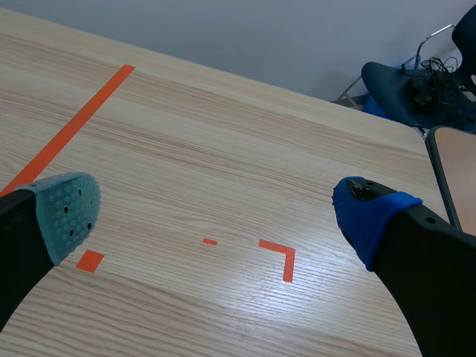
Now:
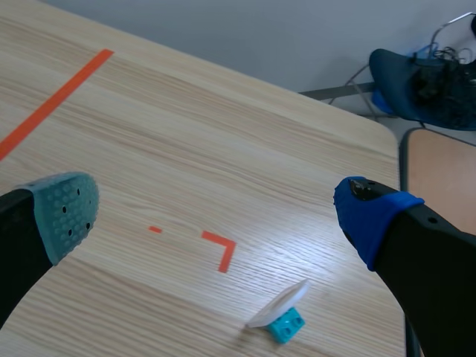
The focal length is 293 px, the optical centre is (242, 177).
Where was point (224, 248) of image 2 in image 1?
[284, 255]
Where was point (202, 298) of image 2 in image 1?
[272, 311]
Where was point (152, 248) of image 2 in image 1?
[210, 262]
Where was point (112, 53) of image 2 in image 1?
[134, 68]
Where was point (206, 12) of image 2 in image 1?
[203, 34]
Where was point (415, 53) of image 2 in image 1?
[403, 65]
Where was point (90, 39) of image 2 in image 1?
[110, 56]
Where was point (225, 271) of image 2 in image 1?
[290, 280]
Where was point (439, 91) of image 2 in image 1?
[433, 98]
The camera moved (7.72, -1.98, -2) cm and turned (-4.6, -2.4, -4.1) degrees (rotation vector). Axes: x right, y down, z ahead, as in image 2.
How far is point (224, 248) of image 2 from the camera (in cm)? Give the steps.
In image 1: (284, 255)
Lens distortion: small
Without the rotation = (284, 255) rotated by (4.6, 2.4, 4.1) degrees = (291, 234)
Parallax in x = 291 - 224 = 67 px
Pixels from centre = 291 - 242 = 49 px
Depth = (focal length · move right - pixels from centre · move ahead) / parallax = (293 · 7.72 - 49 · (-2)) / 67 = (2261.96 - (-98)) / 67 = 2359.96 / 67 = 35.2 cm
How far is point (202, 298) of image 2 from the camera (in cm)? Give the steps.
In image 1: (272, 311)
Lens distortion: small
Without the rotation = (272, 311) rotated by (4.6, 2.4, 4.1) degrees = (275, 286)
Parallax in x = 275 - 202 = 73 px
Pixels from centre = 275 - 242 = 33 px
Depth = (focal length · move right - pixels from centre · move ahead) / parallax = (293 · 7.72 - 33 · (-2)) / 73 = (2261.96 - (-66)) / 73 = 2327.96 / 73 = 31.9 cm
